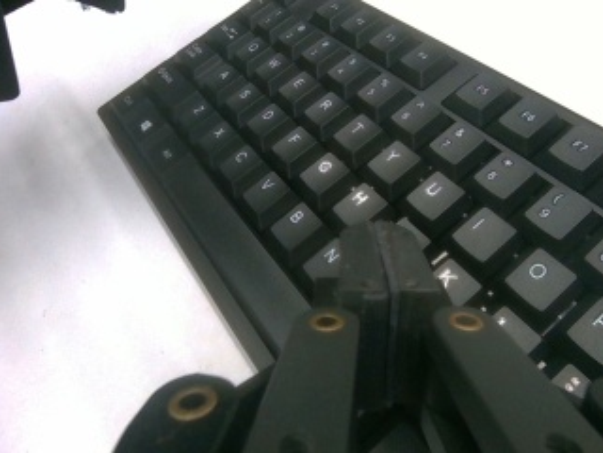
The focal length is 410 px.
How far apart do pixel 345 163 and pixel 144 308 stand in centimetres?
9.3

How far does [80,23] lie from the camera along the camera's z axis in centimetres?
28.9

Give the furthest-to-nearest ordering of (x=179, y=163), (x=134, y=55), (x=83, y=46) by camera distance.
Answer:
1. (x=83, y=46)
2. (x=134, y=55)
3. (x=179, y=163)

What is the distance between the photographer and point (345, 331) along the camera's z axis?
0.065m

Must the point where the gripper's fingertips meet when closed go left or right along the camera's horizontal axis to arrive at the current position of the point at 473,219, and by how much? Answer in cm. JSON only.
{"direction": "right", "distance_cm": 3.1}

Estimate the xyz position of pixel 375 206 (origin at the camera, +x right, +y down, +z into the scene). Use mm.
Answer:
(24, -6, 127)

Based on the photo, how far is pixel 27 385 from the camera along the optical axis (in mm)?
156

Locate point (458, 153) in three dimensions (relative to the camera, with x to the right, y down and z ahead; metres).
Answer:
(0.050, -0.023, 0.127)

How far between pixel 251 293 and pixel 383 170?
57mm

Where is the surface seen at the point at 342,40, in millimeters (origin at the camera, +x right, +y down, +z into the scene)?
(18, -81, 178)

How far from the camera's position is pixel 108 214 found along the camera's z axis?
18.9cm

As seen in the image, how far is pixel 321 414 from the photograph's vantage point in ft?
0.161

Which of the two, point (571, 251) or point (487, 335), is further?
point (571, 251)

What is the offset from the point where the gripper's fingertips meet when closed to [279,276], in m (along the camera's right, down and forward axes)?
(-0.025, 0.009, 0.017)

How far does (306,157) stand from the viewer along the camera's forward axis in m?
0.148

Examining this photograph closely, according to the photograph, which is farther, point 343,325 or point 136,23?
point 136,23

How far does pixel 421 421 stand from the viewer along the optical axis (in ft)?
0.241

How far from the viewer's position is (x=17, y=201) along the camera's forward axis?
21.1 centimetres

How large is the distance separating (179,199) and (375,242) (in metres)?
0.095

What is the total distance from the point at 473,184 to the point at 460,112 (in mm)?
32

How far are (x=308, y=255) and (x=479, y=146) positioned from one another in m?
0.065

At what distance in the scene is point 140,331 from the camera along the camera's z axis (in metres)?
0.154

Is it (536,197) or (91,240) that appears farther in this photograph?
(91,240)

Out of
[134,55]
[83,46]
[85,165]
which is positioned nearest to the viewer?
[85,165]

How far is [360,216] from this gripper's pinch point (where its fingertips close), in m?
0.019

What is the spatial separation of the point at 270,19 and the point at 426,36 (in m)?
0.077

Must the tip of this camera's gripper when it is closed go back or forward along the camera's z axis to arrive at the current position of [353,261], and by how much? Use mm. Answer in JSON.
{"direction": "back", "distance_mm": 30}
